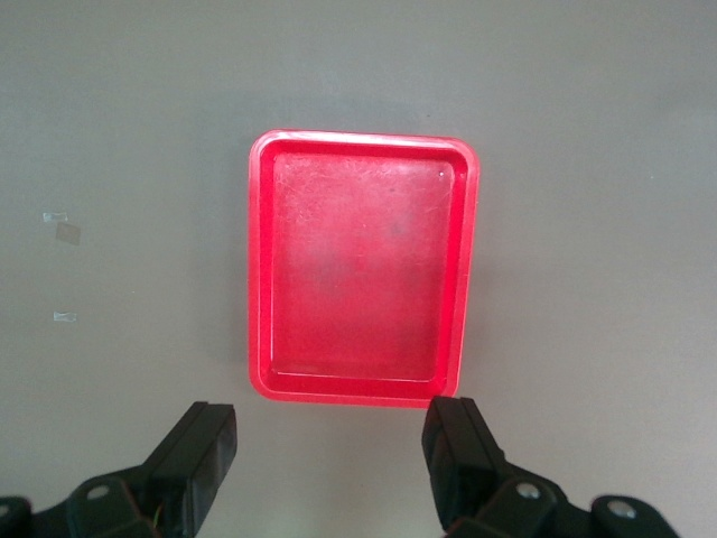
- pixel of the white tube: Not found
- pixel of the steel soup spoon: Not in frame
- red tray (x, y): 255,269
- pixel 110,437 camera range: 60 centimetres
